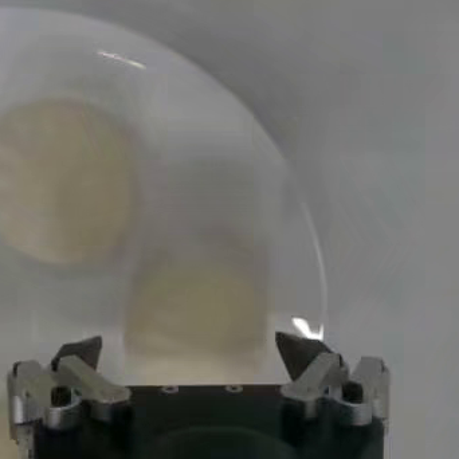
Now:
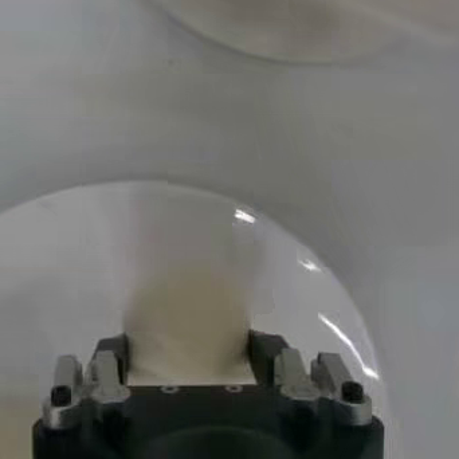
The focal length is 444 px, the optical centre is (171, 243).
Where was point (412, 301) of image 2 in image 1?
[358, 167]
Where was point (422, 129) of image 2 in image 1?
out of view
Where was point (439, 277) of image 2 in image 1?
[388, 142]
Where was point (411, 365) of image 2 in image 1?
[357, 237]
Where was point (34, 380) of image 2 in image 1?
out of view
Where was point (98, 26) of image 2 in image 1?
out of view
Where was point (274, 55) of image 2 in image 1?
out of view
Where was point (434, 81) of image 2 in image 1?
out of view
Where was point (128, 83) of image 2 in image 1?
out of view
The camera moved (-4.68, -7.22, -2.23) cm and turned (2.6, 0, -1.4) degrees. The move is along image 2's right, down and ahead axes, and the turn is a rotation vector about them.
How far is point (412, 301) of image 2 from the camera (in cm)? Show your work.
Match in image 1: (358, 167)
Lens distortion: small
Without the rotation = (358, 167) rotated by (-2.6, 0, 1.4) degrees = (358, 192)
Disparity in y = 192 − 301 = -109 px
Pixels from centre = 192 − 243 = -51 px
Depth = (focal length × move down − pixels from centre × move ahead) ÷ disparity = (444 × (-7.22) − (-51) × (-2.23)) ÷ (-109) = (-3205.68 − 113.73) ÷ (-109) = -3319.41 ÷ (-109) = 30.5 cm
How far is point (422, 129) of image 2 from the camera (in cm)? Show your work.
Match in image 1: out of view, so can't triangulate
Depth by eye ≈ 30.4 cm
